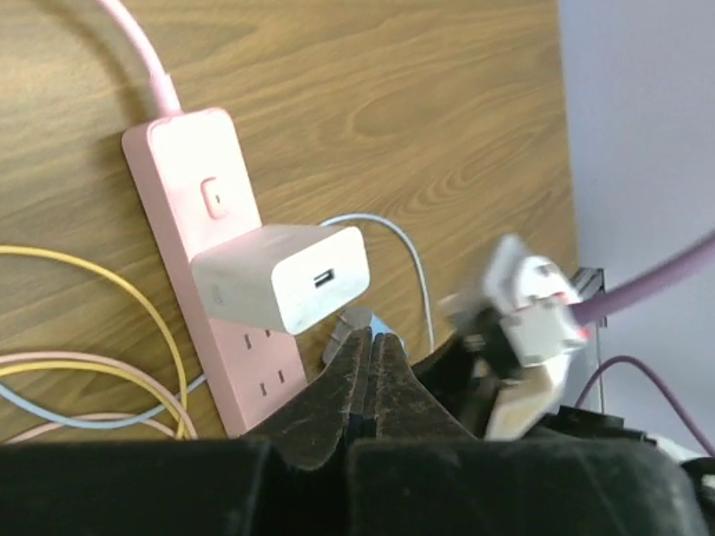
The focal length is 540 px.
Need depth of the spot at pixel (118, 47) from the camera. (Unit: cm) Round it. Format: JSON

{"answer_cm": 24}

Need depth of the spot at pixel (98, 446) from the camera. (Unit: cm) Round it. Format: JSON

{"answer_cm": 4}

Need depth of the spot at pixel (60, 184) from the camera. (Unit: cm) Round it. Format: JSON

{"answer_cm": 23}

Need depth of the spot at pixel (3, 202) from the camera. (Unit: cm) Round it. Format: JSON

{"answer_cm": 22}

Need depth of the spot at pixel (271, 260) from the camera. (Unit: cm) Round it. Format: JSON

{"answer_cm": 22}

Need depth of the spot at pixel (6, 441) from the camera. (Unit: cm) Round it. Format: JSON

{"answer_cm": 22}

